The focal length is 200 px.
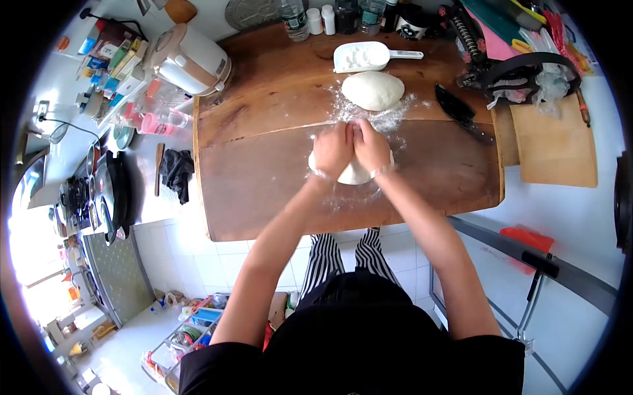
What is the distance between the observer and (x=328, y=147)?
0.365m

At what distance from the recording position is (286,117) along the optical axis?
1.609 ft

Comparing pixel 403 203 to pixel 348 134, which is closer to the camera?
pixel 403 203

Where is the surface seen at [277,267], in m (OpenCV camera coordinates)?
(-0.077, 0.111, 0.327)

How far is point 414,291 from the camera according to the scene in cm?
132.5

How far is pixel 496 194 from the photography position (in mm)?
468

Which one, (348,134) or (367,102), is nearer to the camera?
(348,134)

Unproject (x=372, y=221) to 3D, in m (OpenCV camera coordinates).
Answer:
(0.130, 0.051, 0.517)

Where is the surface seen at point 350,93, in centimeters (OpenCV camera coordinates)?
(6.9, -27.1, 44.8)

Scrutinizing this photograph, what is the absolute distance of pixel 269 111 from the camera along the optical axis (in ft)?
1.613

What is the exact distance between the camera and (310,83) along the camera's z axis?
477 millimetres

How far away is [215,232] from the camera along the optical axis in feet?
1.777

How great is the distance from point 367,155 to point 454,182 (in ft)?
1.041

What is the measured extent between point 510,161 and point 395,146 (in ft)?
1.778

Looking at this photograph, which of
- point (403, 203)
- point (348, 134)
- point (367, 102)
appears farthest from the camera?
point (367, 102)

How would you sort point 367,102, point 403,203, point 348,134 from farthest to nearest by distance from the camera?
point 367,102, point 348,134, point 403,203

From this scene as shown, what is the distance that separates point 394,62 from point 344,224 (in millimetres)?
492

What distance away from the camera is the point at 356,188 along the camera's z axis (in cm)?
49.5

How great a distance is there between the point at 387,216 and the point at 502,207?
86.4cm

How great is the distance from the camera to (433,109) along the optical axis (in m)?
0.457

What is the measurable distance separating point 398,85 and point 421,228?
34.6 centimetres

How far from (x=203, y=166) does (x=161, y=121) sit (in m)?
0.262
